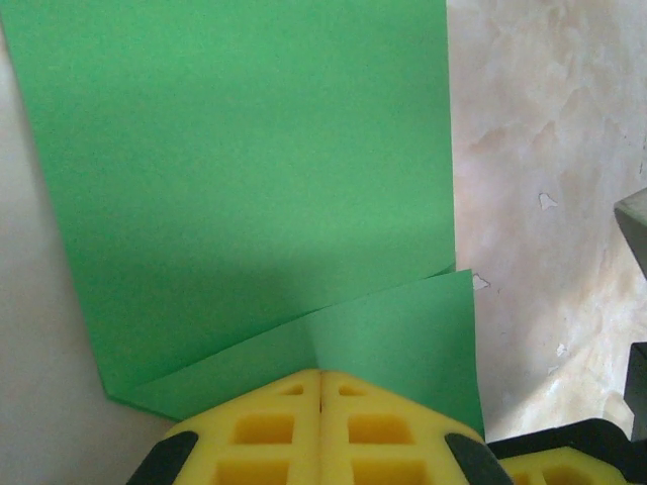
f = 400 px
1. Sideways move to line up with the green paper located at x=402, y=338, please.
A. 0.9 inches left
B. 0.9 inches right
B
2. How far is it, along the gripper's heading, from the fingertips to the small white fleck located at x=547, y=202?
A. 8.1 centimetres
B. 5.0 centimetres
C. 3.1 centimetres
A
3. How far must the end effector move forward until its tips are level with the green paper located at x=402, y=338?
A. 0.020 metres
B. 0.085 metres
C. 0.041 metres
A
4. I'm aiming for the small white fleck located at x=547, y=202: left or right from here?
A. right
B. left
A
